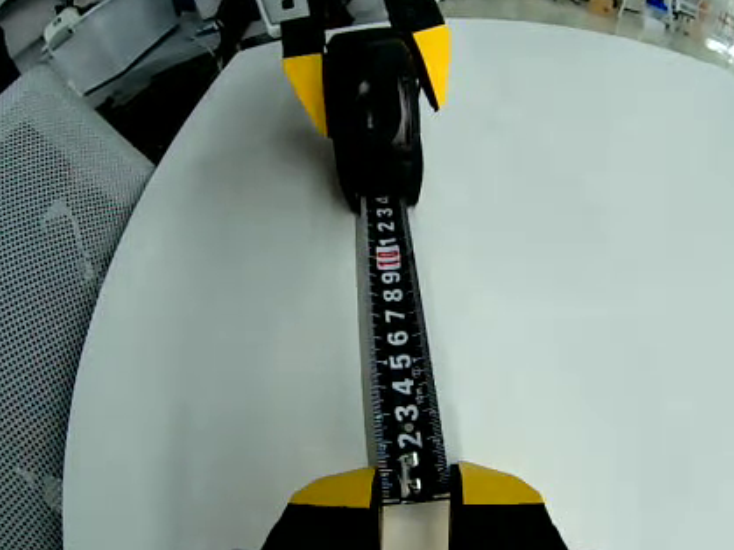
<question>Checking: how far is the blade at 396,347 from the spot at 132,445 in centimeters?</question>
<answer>approx. 13.9 centimeters</answer>
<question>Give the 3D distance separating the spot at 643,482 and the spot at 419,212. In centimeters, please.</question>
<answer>approx. 16.8 centimeters</answer>
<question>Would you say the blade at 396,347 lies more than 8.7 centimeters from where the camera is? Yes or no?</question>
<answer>yes</answer>
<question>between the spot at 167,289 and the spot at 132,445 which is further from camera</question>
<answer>the spot at 167,289</answer>
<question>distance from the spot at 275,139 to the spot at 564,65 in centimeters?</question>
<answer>approx. 28.7 centimeters</answer>
